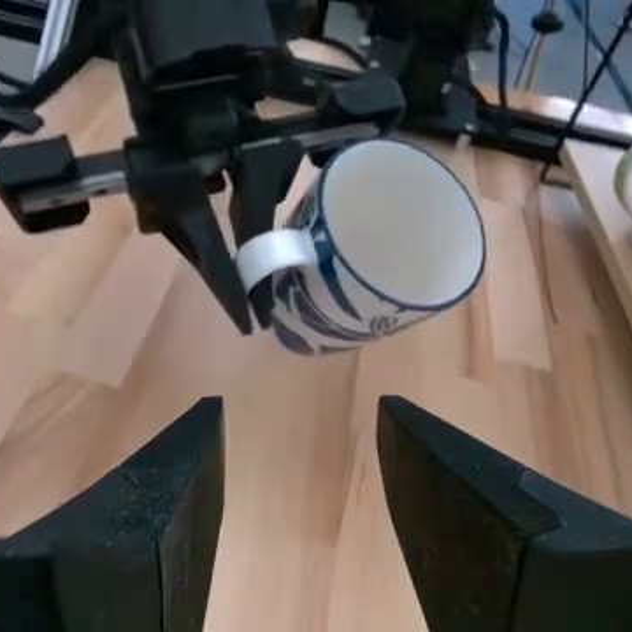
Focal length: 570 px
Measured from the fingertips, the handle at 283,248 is 13 centimetres away.
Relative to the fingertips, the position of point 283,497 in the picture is lower.
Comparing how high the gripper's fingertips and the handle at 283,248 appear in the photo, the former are lower.
